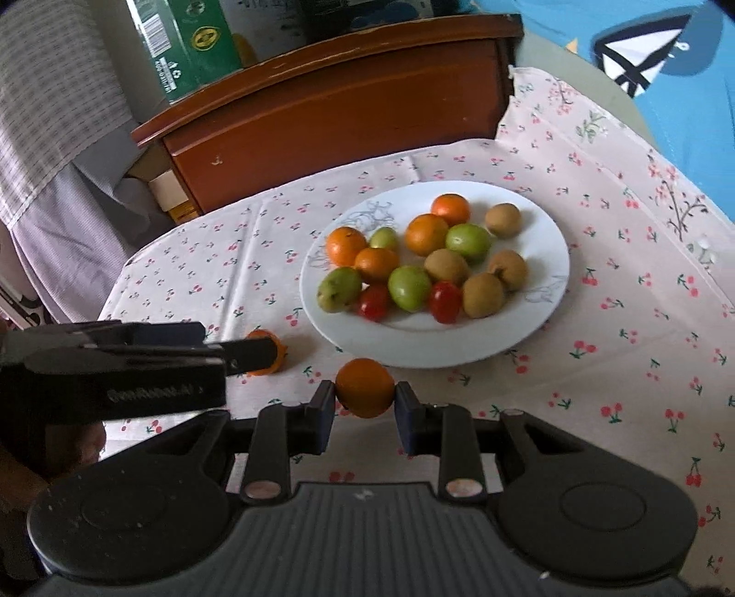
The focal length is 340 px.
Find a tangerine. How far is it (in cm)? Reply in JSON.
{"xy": [365, 387], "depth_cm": 13.4}
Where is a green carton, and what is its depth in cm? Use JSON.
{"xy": [189, 46], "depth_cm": 26.6}
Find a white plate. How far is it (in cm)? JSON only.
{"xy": [545, 234], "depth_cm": 23.4}
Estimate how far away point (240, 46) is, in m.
0.282
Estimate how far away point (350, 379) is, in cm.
13.6
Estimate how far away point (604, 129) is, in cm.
19.5
